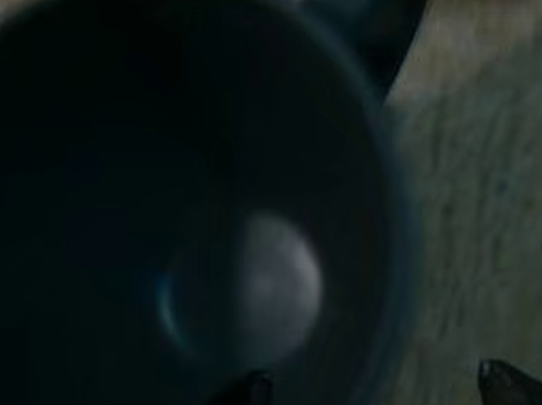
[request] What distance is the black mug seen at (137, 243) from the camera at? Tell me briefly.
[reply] Approximately 0.17 meters.
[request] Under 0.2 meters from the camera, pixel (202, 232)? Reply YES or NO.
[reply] YES
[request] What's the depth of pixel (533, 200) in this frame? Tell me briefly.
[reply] 0.17 meters from the camera.
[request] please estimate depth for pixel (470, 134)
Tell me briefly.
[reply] Looks like 0.18 meters.
